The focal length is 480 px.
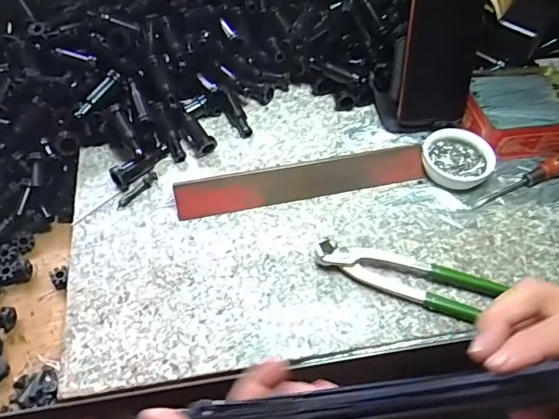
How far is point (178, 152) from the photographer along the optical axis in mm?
523

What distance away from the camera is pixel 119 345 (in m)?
0.40

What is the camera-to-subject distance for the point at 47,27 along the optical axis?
21.74 inches

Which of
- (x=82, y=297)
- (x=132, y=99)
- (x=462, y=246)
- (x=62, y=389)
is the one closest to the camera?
(x=62, y=389)

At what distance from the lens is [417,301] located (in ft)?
1.40

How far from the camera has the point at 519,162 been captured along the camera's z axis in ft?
1.76

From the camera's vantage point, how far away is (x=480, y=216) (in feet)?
1.61

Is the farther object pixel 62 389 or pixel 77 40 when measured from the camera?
pixel 77 40

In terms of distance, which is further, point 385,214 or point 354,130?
point 354,130

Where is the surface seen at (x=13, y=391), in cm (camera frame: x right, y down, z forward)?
(-21.8, 14.9, 39.4)

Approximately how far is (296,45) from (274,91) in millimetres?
61

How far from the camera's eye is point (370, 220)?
0.48 metres

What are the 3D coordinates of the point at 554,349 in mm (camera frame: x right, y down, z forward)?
(126, 64, 220)

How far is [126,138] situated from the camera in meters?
0.50

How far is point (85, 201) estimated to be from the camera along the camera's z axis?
0.49 m

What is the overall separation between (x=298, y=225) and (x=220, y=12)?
0.29 meters

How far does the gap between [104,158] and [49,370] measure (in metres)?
0.23

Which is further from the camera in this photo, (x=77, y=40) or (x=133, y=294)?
(x=77, y=40)

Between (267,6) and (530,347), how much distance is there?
1.632 ft

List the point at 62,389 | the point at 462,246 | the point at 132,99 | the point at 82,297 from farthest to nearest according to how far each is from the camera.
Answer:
the point at 132,99 → the point at 462,246 → the point at 82,297 → the point at 62,389

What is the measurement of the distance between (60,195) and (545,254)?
0.49 meters

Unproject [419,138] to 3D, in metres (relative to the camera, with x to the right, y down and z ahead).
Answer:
(0.161, -0.082, 0.557)

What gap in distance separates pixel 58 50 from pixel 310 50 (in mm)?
290
